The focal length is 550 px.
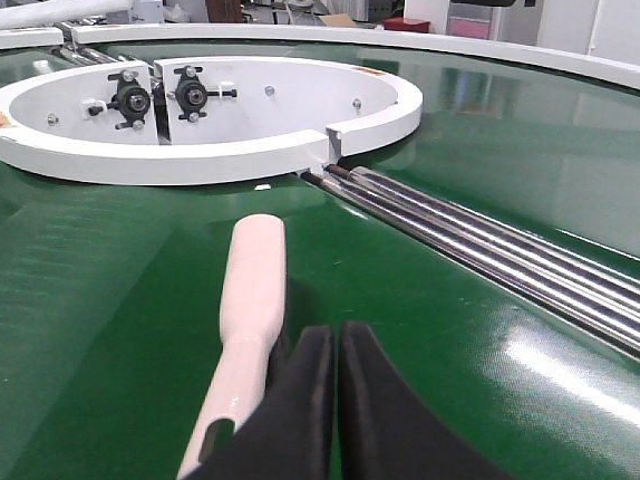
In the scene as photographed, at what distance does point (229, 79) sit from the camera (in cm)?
111.3

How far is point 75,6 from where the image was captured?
1.822 metres

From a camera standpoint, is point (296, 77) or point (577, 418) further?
point (296, 77)

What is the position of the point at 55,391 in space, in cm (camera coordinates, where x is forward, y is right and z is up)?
(33.7, -15.8, -9.0)

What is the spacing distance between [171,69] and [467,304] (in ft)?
2.767

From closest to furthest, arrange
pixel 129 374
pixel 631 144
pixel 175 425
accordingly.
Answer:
pixel 175 425
pixel 129 374
pixel 631 144

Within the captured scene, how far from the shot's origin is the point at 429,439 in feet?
0.246

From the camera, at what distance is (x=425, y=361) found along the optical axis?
14.23 inches

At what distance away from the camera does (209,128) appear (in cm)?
113.9

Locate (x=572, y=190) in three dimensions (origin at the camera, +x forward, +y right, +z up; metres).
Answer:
(0.633, 0.293, 0.058)

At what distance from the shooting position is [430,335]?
385 millimetres

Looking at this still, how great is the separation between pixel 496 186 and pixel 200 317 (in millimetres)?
399

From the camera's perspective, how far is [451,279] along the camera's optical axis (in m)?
0.449

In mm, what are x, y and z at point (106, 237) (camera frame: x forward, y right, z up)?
(508, -194, 3)

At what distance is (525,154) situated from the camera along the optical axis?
2.435ft

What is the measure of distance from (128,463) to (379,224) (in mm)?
322

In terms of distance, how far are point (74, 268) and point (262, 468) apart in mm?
437

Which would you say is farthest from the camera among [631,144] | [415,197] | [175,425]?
[631,144]

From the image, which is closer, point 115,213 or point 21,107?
point 115,213

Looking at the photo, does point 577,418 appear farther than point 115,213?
No

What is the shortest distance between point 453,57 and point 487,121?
611 millimetres

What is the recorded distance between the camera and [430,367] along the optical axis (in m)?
0.356

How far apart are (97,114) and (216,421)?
0.894 meters
